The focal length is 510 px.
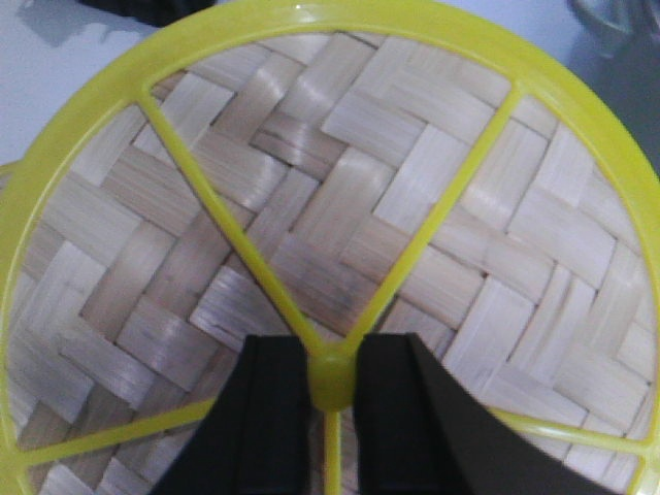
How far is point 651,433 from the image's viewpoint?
0.443 feet

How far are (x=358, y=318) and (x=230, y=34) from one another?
0.285 feet

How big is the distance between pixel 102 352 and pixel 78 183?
45 mm

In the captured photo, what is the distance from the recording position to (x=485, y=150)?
0.463 feet

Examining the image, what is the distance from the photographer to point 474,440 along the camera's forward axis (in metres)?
0.076

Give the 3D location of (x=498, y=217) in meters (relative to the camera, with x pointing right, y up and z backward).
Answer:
(0.046, 0.005, -0.136)

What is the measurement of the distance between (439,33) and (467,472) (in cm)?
12.3

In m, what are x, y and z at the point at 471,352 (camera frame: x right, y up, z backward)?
(0.036, -0.029, -0.126)

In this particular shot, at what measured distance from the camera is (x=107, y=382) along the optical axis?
0.398ft

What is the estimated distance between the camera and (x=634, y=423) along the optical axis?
0.134 metres

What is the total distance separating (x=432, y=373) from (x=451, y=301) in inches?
1.47

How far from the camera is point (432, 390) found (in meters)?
0.088

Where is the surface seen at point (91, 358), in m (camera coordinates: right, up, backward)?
(-0.057, -0.029, -0.123)

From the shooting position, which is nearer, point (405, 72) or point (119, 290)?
point (119, 290)

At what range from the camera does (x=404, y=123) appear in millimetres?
140

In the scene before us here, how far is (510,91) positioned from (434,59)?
0.024 metres

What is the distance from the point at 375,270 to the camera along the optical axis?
0.415 feet

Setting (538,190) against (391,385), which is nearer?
(391,385)

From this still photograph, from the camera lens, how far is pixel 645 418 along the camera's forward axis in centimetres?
13.6

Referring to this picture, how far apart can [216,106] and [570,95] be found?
10.3 cm

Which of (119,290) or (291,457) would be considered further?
(119,290)

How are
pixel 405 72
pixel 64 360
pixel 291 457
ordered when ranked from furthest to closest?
pixel 405 72 → pixel 64 360 → pixel 291 457

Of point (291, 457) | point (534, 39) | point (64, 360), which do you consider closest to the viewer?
point (291, 457)
